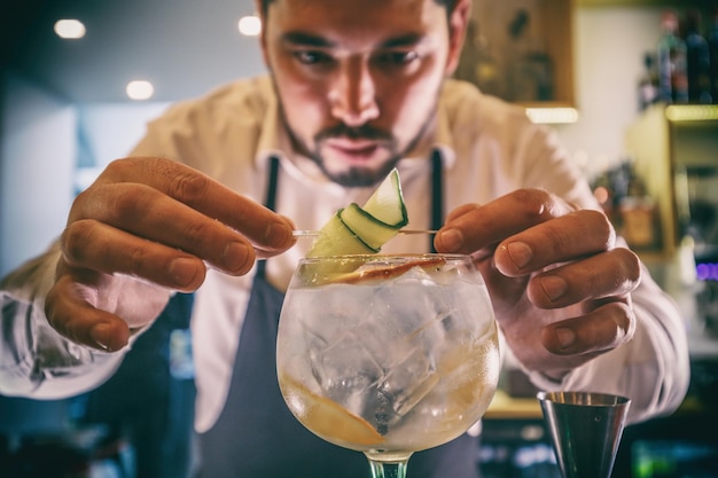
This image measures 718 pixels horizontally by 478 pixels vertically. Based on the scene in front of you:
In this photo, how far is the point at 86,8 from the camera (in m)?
3.27

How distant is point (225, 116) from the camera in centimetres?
212

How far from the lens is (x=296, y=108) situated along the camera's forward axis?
73.1 inches

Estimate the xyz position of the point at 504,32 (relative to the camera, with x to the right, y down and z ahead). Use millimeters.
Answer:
(789, -1123, 3434)

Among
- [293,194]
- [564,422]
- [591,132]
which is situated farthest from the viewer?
[591,132]

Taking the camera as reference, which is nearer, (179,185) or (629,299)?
(179,185)

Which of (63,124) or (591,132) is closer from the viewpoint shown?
(63,124)

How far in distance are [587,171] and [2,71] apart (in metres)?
3.17

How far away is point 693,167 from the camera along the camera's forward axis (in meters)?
3.48

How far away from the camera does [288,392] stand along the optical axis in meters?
0.72

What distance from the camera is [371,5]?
5.66ft

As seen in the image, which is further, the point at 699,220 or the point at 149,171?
the point at 699,220

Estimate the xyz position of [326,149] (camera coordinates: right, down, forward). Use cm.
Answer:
(-10, -27, 189)

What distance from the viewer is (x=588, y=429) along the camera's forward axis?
2.32 ft

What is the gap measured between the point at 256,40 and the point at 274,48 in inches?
54.4

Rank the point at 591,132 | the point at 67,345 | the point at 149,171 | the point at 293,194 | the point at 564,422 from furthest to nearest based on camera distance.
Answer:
the point at 591,132 → the point at 293,194 → the point at 67,345 → the point at 149,171 → the point at 564,422

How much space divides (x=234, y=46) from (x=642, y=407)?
8.04 feet

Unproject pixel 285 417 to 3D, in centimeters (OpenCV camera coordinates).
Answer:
(-20, 48, 169)

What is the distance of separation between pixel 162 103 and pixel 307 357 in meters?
2.34

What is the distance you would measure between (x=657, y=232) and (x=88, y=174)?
110 inches

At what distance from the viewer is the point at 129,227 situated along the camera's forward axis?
0.81 meters

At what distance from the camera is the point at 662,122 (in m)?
3.05

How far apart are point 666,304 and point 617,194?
6.64 feet
